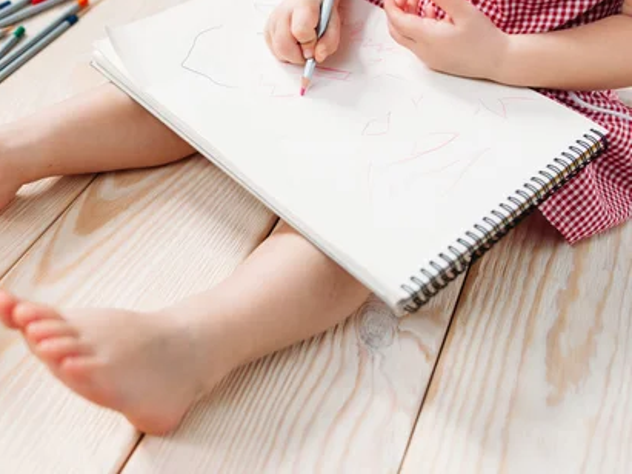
How far does the camera sit from the sketchbook in centimetres? Answer in JSON.
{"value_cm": 78.2}
how long the sketchbook is in centimetres? Answer in JSON.
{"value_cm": 29.5}
